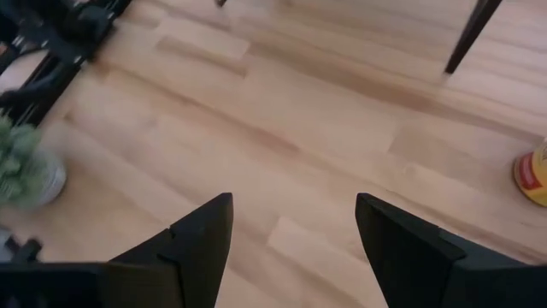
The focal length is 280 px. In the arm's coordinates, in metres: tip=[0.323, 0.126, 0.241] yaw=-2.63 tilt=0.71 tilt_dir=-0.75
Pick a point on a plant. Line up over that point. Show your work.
Plant: at (21, 168)
Going straight down, the gripper lands at: (332, 231)
Offset right in the image ≈ -0.411 m
Offset up in the image ≈ 0.084 m
Image right, in the arm's axes = (cos(yaw), sin(yaw)) = (cos(-2.63), sin(-2.63)) = (-0.872, -0.490)
Image up, in the arm's axes = (-sin(yaw), cos(yaw)) = (0.490, -0.872)
Move = offset right * image right + offset up * image up = -0.411 * (-0.872, -0.490) + 0.084 * (0.490, -0.872) = (0.400, 0.128) m
Target = tip + move = (0.323, 0.126) + (0.400, 0.128) = (0.723, 0.254) m
Distance to move = sqrt(0.400^2 + 0.128^2) = 0.420 m
Lined up to begin with (within 0.02 m)? 0.420 >= 0.02, so no
